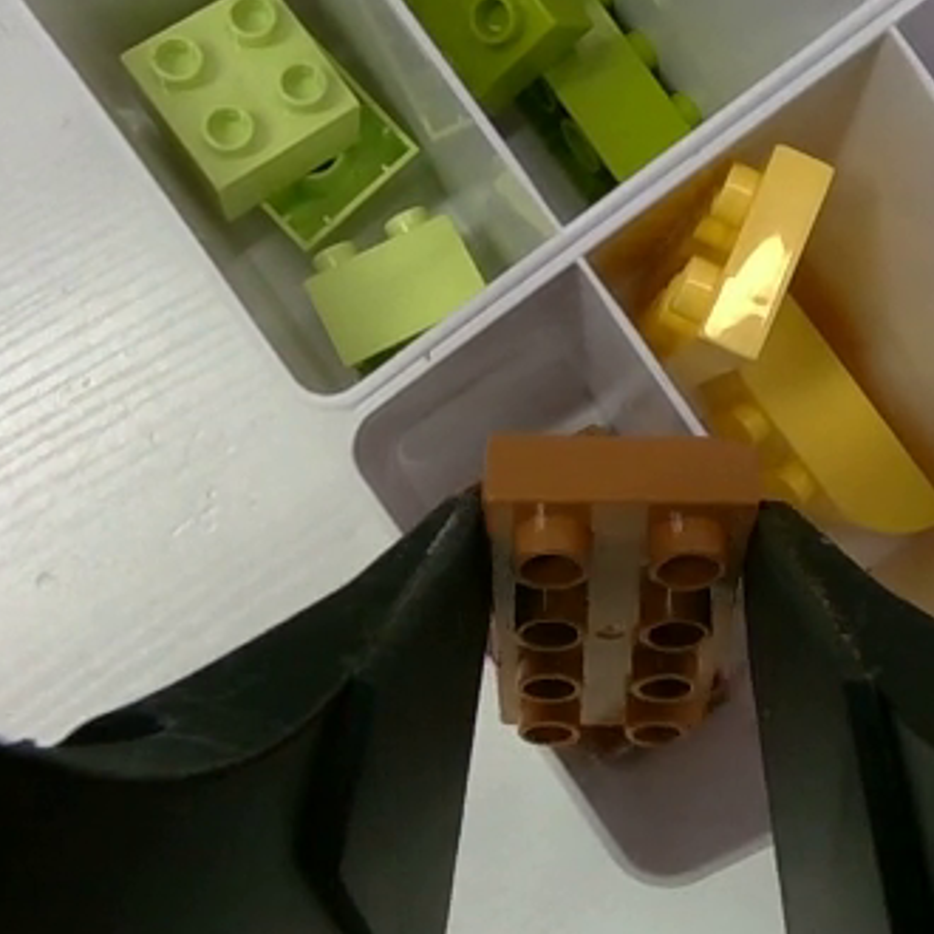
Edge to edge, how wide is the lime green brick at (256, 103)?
Approximately 31 mm
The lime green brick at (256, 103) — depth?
Approximately 204 mm
